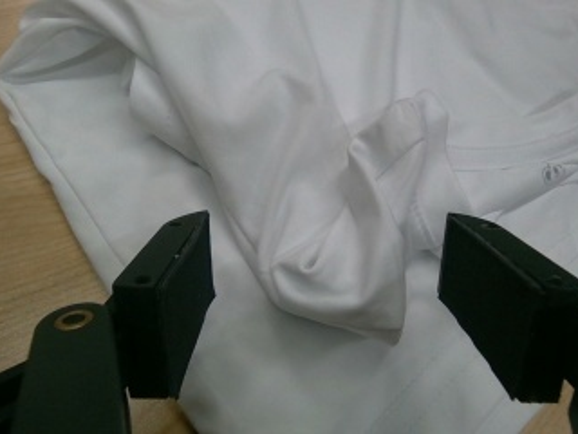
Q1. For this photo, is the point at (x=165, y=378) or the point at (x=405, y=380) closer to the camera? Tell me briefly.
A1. Looks like the point at (x=165, y=378).

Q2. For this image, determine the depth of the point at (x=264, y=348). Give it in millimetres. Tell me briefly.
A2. 112 mm from the camera.

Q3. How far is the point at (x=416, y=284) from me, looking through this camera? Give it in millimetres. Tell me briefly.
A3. 129 mm from the camera.

